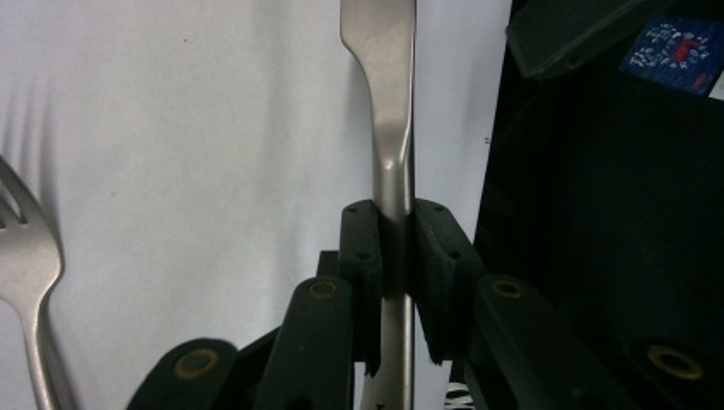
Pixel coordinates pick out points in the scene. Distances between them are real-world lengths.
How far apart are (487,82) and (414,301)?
11.7 cm

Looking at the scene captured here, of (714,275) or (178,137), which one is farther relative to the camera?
(714,275)

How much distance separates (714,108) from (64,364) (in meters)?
0.312

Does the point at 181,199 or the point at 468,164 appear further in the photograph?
the point at 468,164

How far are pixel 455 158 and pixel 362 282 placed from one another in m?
0.107

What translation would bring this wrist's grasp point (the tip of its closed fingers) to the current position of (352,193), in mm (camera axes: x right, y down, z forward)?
(-13, -12, 37)

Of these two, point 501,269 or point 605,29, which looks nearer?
point 605,29

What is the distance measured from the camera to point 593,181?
0.207 m

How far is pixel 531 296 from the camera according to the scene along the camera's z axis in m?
0.065

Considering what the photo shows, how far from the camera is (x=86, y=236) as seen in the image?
126mm

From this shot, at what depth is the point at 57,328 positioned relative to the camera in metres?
0.125

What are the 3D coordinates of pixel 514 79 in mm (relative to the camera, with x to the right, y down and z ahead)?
(90, -74, 217)

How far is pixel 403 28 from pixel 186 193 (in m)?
0.097

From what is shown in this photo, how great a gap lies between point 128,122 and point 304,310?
0.356 feet

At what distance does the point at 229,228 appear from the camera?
13.8 cm

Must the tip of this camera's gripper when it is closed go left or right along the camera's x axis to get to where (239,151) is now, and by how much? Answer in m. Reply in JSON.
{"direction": "left", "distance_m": 0.055}

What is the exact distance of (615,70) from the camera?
21.1cm

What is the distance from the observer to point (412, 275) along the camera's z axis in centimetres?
9.0

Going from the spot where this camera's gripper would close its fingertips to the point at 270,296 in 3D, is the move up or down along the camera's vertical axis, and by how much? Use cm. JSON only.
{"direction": "down", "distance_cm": 2.8}

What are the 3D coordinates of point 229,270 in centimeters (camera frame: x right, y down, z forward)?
(-5.0, 2.4, 13.9)

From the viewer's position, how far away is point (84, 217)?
0.126m

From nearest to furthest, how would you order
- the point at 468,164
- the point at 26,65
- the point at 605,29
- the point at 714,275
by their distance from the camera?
1. the point at 605,29
2. the point at 26,65
3. the point at 468,164
4. the point at 714,275

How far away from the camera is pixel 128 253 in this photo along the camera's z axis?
130 millimetres

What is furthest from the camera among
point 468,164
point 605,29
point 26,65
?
point 468,164

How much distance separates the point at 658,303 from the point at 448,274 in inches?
7.39

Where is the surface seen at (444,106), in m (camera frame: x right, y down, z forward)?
(0.036, -0.043, 0.160)

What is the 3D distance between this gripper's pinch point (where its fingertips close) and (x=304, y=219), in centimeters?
4.5
